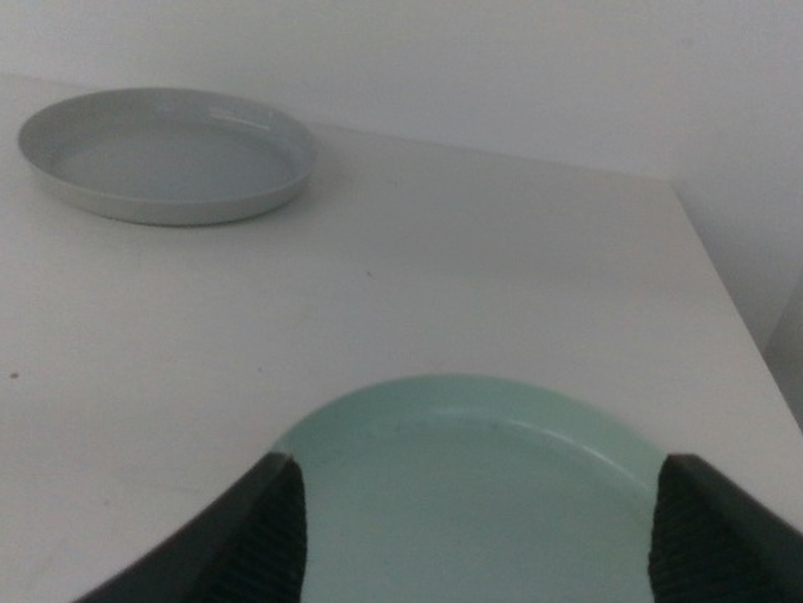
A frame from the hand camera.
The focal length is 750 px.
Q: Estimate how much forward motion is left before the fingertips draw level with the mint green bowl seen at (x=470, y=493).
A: The mint green bowl seen at (x=470, y=493) lies ahead of the gripper tips, along the gripper axis, by 16.4 cm.
